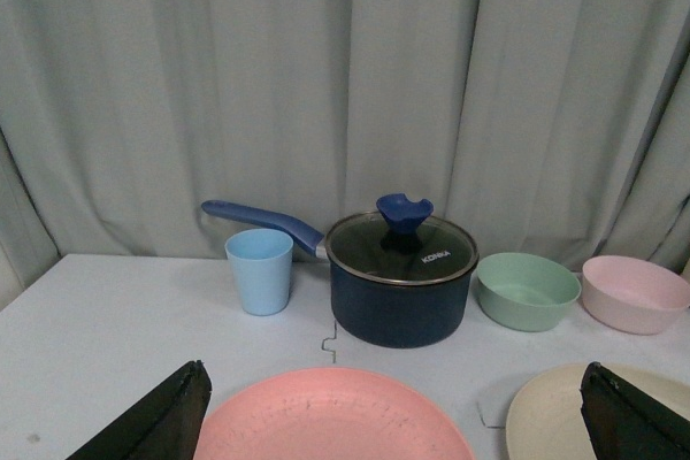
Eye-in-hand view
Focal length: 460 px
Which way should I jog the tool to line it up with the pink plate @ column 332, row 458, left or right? Left, as far as I can tell.
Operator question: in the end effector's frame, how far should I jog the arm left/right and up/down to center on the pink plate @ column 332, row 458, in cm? It's 1.7 cm to the left and 25.4 cm down in the gripper's frame.
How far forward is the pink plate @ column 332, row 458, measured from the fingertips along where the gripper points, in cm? Estimated 17.1 cm.
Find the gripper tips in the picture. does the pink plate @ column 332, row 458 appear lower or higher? In the picture, the pink plate @ column 332, row 458 appears lower than the gripper tips.
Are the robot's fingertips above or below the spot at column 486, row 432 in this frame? In the frame, the robot's fingertips are above the spot at column 486, row 432.
